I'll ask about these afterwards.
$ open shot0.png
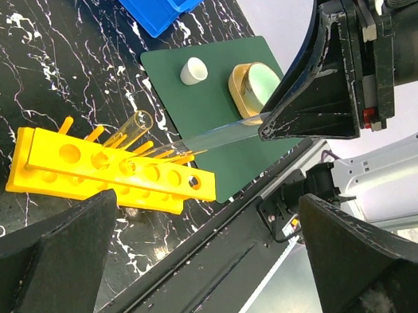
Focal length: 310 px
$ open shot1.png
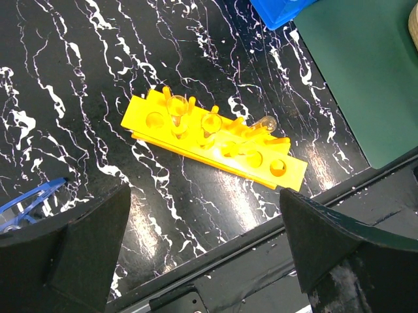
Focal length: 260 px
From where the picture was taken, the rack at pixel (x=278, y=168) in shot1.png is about 32cm away.
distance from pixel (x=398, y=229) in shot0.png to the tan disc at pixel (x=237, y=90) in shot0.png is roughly 61cm
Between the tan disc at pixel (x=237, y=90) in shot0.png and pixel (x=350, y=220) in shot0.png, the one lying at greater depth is the tan disc at pixel (x=237, y=90) in shot0.png.
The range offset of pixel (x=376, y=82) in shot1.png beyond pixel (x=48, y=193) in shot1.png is 7cm.
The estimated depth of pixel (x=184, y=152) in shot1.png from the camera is 38cm.
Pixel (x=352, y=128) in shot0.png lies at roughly 23cm from the camera.
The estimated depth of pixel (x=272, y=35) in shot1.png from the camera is 42cm.
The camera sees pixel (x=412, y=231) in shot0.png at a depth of 104cm.
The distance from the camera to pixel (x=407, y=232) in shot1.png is 42cm.
